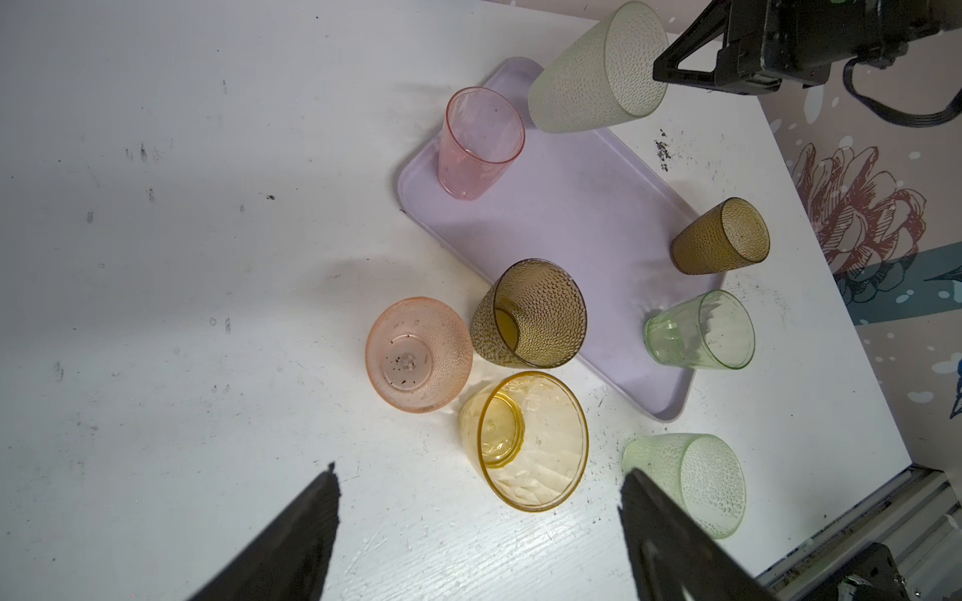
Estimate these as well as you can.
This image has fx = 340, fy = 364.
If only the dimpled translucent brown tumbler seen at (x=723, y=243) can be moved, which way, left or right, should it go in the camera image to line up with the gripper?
Left.
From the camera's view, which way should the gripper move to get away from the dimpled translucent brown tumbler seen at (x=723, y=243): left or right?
Left.
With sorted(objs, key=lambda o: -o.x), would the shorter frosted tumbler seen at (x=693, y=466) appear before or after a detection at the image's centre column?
Before.
